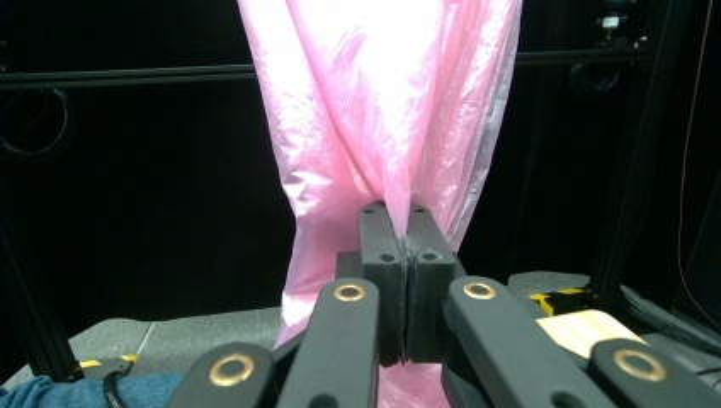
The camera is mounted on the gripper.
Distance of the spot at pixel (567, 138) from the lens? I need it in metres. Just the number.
1.41
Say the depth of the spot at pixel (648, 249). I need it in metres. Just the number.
1.42
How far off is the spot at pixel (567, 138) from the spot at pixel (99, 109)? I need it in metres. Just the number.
1.61
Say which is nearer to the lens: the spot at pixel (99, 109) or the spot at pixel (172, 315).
spot at pixel (99, 109)
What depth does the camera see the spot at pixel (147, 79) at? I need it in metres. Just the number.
0.95
